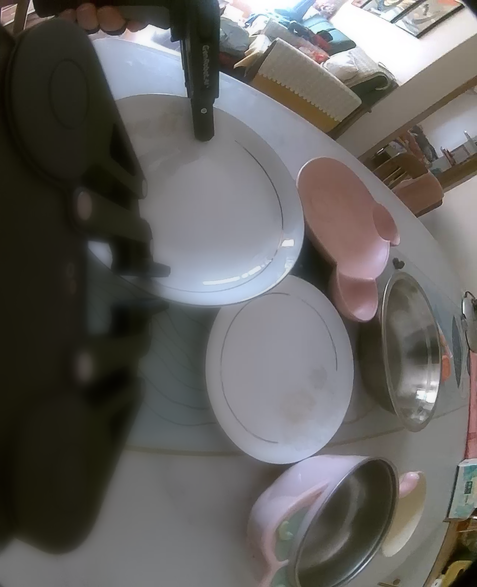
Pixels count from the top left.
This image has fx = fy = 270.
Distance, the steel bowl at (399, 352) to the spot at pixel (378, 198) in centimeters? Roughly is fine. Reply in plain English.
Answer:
Looks like 30 centimeters.
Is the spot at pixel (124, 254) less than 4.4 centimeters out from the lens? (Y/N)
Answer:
N
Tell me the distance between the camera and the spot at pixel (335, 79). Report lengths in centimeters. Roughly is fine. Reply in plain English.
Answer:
It's roughly 130 centimeters from the lens.
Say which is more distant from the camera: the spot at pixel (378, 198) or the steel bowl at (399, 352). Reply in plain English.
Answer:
The spot at pixel (378, 198) is the more distant one.
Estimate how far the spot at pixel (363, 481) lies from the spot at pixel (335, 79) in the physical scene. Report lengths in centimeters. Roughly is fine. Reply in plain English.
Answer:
Somewhere around 200 centimeters.
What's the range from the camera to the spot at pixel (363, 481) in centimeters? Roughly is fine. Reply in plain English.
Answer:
Close to 17 centimeters.
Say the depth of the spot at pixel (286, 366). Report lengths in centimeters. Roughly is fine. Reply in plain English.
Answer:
Depth: 22 centimeters.
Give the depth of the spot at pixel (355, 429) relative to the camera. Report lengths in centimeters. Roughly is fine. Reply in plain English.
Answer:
I'd say 24 centimeters.
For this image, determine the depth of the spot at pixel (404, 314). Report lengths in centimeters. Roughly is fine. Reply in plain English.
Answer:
It's roughly 31 centimeters from the lens.
